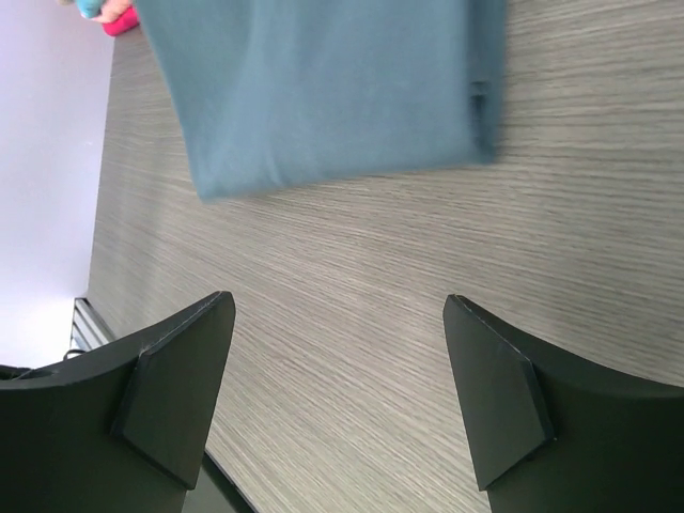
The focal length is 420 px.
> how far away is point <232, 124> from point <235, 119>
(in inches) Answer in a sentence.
Point <235, 119> and point <232, 124> sit about 0.2 in from each other.
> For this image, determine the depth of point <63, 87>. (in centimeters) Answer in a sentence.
Point <63, 87> has a depth from the camera of 65.5 cm.
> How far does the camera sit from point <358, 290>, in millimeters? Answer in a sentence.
The distance between the lens and point <358, 290> is 249 mm.
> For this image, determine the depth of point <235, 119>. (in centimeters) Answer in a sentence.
Point <235, 119> has a depth from the camera of 33.8 cm.
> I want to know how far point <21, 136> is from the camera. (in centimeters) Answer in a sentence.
From the viewpoint of this photo, point <21, 136> is 63.6 cm away.
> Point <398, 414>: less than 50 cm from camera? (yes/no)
Yes
